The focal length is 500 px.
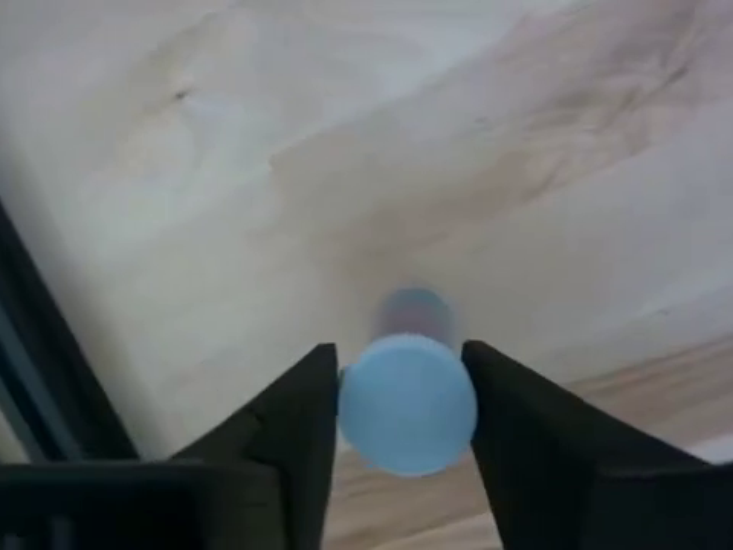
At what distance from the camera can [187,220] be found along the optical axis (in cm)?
15.4

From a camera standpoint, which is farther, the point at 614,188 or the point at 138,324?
the point at 138,324

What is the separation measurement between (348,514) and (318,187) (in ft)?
0.36

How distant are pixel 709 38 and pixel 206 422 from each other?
0.608ft

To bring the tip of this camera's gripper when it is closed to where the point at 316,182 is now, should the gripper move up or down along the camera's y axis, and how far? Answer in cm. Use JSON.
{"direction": "up", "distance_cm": 4.8}

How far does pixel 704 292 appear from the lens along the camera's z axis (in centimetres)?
14.1

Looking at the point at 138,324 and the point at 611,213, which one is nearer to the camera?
the point at 611,213

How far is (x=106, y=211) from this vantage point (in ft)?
0.51

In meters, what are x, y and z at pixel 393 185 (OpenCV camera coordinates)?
(0.008, -0.026, 0.145)

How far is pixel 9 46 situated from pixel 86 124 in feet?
0.11

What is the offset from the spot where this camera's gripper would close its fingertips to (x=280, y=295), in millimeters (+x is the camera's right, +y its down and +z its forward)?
(-34, -14, 46)

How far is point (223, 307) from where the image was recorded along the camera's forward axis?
0.16 meters

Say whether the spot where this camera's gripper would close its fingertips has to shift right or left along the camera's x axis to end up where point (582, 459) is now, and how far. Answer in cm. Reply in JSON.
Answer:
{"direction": "right", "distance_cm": 1.9}

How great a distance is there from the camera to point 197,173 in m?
0.15

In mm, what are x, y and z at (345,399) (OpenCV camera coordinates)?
(-4, 24, 93)

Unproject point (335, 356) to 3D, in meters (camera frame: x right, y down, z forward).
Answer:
(-0.006, 0.016, 0.099)

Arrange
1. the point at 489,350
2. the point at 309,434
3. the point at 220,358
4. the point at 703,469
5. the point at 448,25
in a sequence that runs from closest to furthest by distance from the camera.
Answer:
the point at 703,469, the point at 309,434, the point at 489,350, the point at 448,25, the point at 220,358

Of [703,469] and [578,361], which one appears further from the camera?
[578,361]

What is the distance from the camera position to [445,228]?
0.479 feet

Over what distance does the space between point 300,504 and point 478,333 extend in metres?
0.09

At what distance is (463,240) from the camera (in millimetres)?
146

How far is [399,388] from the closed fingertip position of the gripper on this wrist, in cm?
1.9

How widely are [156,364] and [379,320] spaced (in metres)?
0.08

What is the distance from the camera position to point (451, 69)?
138 mm

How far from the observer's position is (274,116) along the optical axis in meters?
0.14

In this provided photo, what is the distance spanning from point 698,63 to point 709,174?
0.096 ft

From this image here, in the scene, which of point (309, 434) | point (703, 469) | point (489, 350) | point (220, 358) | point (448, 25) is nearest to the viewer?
point (703, 469)
